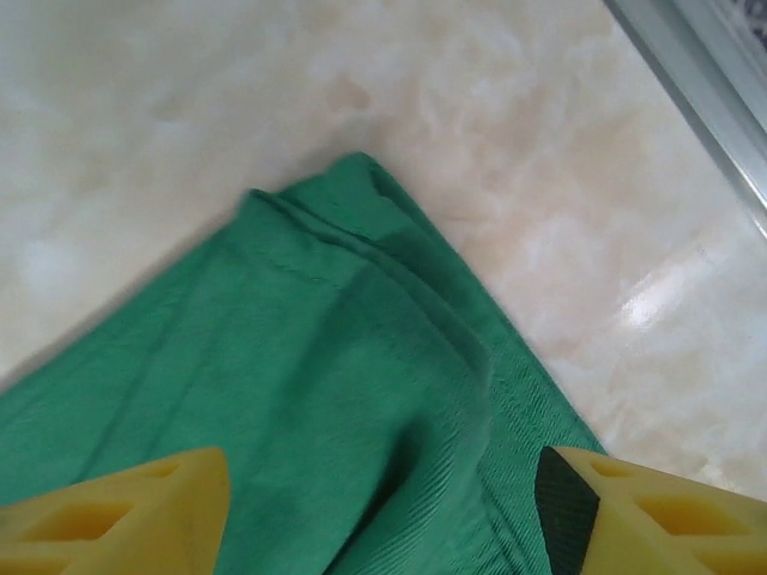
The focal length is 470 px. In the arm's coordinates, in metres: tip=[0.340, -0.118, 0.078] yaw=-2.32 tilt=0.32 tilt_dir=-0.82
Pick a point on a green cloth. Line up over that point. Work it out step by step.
Green cloth: pixel (324, 342)
Where the gripper would land: (381, 386)
Error right in the image ≈ -0.019 m
Error up in the image ≈ 0.011 m
Image right, in the arm's axes = (cos(yaw), sin(yaw)) = (cos(-2.32), sin(-2.32)) = (-0.681, -0.732)
Image up, in the arm's axes = (-sin(yaw), cos(yaw)) = (0.732, -0.681)
Move = error right × image right + error up × image up = -0.019 × (-0.681, -0.732) + 0.011 × (0.732, -0.681) = (0.021, 0.006) m
Goal = tip + move = (0.340, -0.118) + (0.021, 0.006) = (0.361, -0.112) m
Distance to move = √(0.021² + 0.006²) = 0.022 m
Already lined up (within 0.02 m)? 0.022 ≥ 0.02, so no
